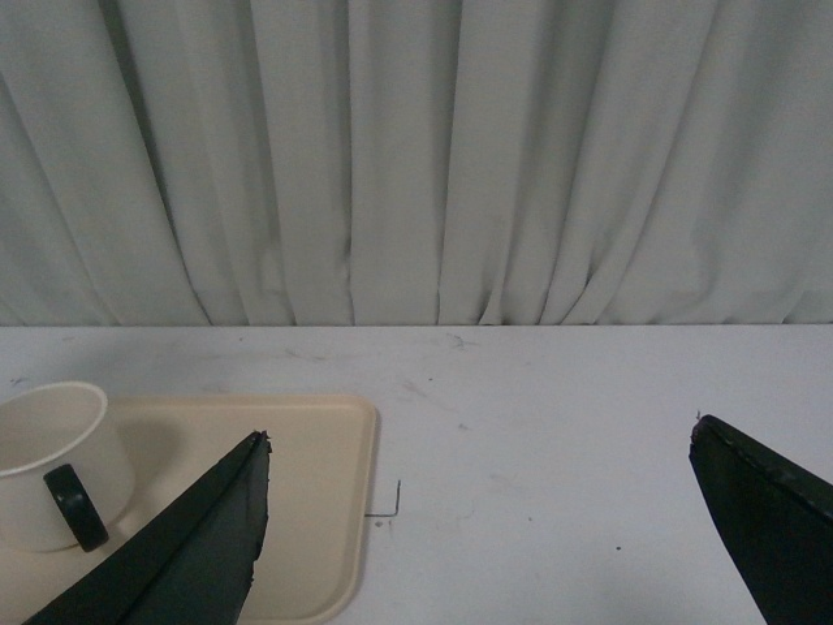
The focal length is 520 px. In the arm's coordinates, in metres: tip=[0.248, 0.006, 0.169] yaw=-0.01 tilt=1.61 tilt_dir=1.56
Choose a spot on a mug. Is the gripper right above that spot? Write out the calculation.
Mug: pixel (52, 462)
Spot straight below the gripper: below the image
Offset right in the image ≈ -0.239 m
Offset up in the image ≈ 0.164 m
Image right, in the arm's axes = (cos(yaw), sin(yaw)) = (cos(-0.01), sin(-0.01)) = (1.000, -0.010)
Image up, in the arm's axes = (-sin(yaw), cos(yaw)) = (0.010, 1.000)
Move = offset right · image right + offset up · image up = -0.239 · (1.000, -0.010) + 0.164 · (0.010, 1.000) = (-0.237, 0.166) m
Target = tip + move = (0.248, 0.006) + (-0.237, 0.166) = (0.011, 0.172) m
Length of the move = √((-0.237)² + 0.166²) = 0.289 m
Lined up (within 0.02 m)? 0.289 ≥ 0.02, so no
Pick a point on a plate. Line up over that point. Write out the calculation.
Plate: pixel (306, 495)
Spot straight below the gripper: below the image
Offset right in the image ≈ -0.101 m
Offset up in the image ≈ 0.222 m
Image right, in the arm's axes = (cos(yaw), sin(yaw)) = (cos(-0.01), sin(-0.01)) = (1.000, -0.010)
Image up, in the arm's axes = (-sin(yaw), cos(yaw)) = (0.010, 1.000)
Move = offset right · image right + offset up · image up = -0.101 · (1.000, -0.010) + 0.222 · (0.010, 1.000) = (-0.099, 0.223) m
Target = tip + move = (0.248, 0.006) + (-0.099, 0.223) = (0.149, 0.229) m
Length of the move = √((-0.099)² + 0.223²) = 0.244 m
Lined up already (within 0.02 m)? 0.244 ≥ 0.02, so no
